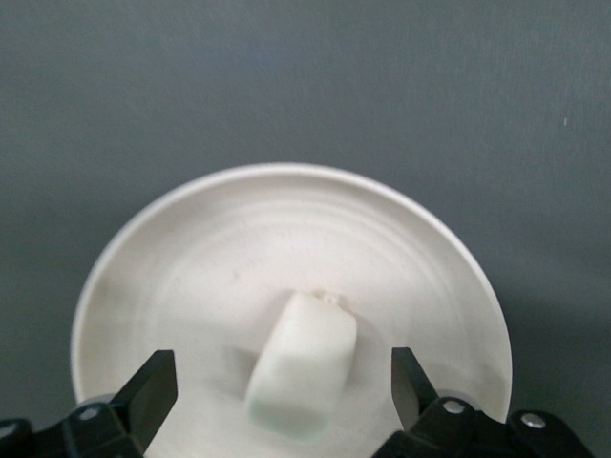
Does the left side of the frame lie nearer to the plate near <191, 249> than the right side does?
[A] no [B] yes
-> B
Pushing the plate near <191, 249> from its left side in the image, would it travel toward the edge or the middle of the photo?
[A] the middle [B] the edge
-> A
